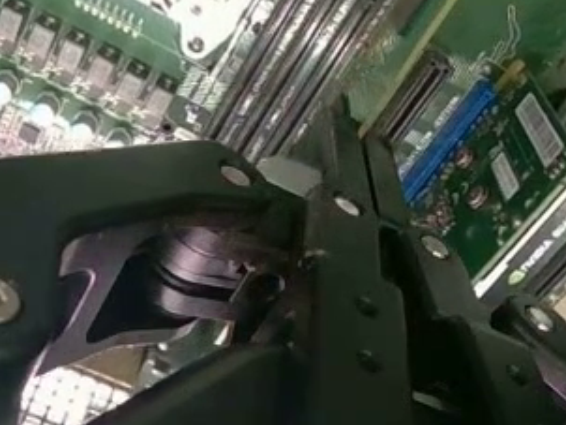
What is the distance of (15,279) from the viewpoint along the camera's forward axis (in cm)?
7.8

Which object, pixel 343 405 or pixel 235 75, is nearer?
pixel 343 405

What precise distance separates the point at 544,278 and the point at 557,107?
0.087 m

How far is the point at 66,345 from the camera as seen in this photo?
9.8 centimetres

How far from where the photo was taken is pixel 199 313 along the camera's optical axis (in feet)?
0.375

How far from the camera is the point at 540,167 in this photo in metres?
0.187

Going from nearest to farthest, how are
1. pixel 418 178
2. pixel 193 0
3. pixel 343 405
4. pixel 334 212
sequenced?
pixel 343 405
pixel 334 212
pixel 193 0
pixel 418 178

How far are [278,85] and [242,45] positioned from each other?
1.7cm

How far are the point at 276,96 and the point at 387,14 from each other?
1.75 inches

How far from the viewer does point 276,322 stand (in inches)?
4.04

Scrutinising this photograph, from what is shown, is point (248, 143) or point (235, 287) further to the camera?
point (248, 143)

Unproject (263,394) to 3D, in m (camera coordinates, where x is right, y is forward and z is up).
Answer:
(-0.002, 0.084, -0.020)

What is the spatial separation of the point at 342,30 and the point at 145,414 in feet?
0.575

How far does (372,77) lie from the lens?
0.237 meters

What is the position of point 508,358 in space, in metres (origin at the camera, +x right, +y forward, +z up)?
(0.030, 0.100, -0.020)

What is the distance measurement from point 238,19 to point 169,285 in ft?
0.443

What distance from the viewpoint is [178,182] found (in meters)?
0.110

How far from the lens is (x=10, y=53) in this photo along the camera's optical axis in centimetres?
24.0

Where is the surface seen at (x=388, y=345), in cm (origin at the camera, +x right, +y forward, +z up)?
(1.3, 9.1, -1.6)

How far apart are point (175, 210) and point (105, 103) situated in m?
0.155

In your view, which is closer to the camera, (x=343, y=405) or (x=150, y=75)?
(x=343, y=405)

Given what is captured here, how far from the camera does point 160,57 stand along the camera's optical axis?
0.784 feet

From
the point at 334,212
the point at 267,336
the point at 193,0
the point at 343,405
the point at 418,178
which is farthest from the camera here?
the point at 418,178
